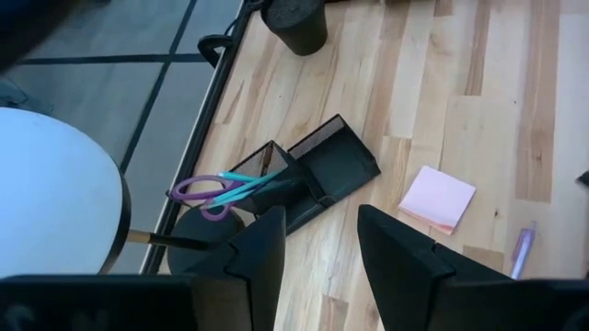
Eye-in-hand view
**Does the organizer seen at <328, 165> lie on the left-hand or right-hand side of the gripper?**
right

**how far do the fingers have to go forward to get to the organizer seen at <328, 165>**
about 37.6 centimeters

